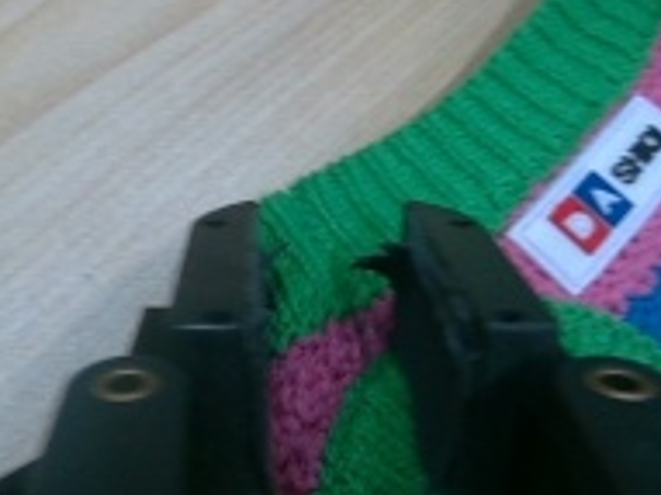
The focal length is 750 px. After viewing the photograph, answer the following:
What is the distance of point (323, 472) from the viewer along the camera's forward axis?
87 mm

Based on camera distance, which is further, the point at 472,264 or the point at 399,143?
the point at 399,143

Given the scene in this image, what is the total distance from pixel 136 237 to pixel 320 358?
0.038m

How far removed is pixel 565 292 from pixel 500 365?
41mm

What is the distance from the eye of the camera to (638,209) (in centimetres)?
12.3

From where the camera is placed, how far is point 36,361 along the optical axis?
103mm

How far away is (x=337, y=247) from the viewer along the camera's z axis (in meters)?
0.103

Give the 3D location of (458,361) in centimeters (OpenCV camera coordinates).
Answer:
(1.3, 1.2, 7.6)

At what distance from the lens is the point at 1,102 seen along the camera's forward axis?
12.0 centimetres

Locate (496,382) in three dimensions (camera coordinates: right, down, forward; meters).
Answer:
(0.016, 0.013, 0.075)

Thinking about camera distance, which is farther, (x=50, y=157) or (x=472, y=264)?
(x=50, y=157)

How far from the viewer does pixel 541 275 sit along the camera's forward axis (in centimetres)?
11.3

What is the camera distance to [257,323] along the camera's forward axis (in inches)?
3.21

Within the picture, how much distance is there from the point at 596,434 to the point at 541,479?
1.1 cm

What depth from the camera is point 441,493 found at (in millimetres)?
80

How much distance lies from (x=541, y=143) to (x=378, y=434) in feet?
0.195

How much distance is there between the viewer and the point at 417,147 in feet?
0.376

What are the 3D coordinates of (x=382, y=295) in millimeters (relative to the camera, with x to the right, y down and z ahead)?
(7, 6, 100)

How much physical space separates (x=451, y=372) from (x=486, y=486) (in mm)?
12

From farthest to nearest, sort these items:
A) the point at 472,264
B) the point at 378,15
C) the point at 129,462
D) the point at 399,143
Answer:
the point at 378,15 → the point at 399,143 → the point at 472,264 → the point at 129,462

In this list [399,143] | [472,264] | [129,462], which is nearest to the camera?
[129,462]

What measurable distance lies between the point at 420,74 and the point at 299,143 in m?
0.028

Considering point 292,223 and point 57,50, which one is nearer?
point 292,223
